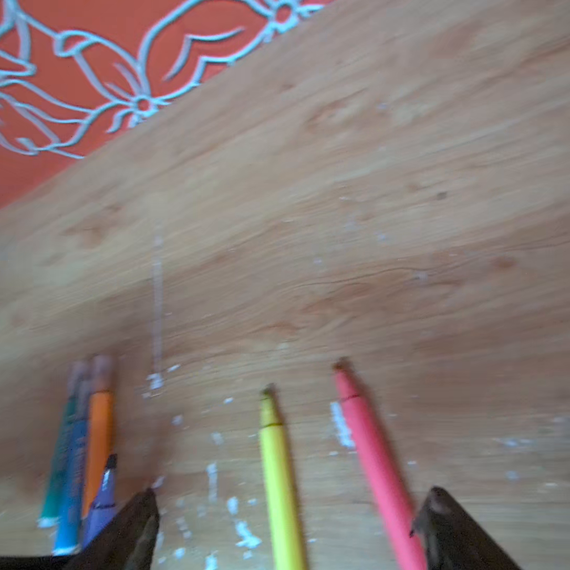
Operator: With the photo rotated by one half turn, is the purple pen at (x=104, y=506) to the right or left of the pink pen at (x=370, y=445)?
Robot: right
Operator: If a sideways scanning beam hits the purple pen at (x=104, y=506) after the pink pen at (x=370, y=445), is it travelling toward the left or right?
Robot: left
